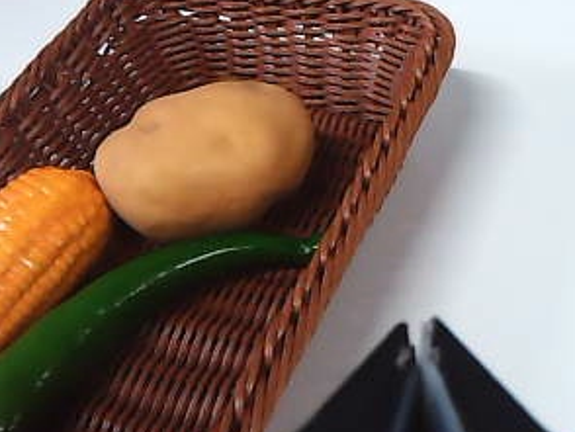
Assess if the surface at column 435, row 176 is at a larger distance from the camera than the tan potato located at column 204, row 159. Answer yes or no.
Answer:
Yes
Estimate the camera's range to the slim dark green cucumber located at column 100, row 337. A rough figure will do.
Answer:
14 in
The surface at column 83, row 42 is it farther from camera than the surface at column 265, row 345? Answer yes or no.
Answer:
Yes
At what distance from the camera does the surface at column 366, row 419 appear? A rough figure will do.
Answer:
4 in
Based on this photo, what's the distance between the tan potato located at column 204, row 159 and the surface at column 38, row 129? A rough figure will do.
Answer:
4 in
